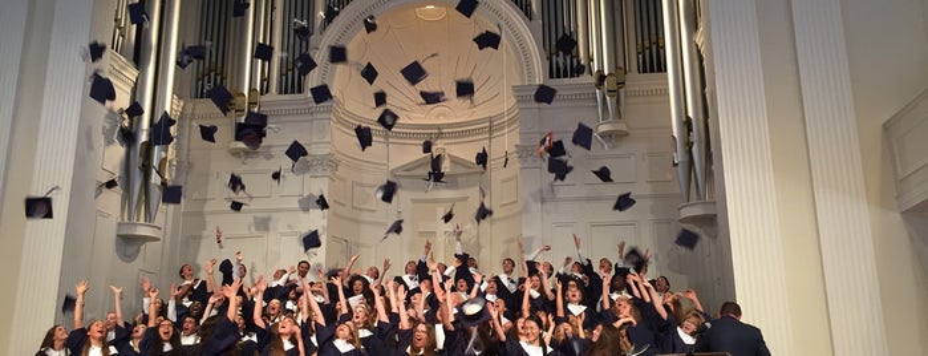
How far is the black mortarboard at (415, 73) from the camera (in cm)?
817.2
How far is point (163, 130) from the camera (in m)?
8.39
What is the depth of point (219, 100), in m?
8.83
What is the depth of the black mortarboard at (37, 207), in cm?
694.9
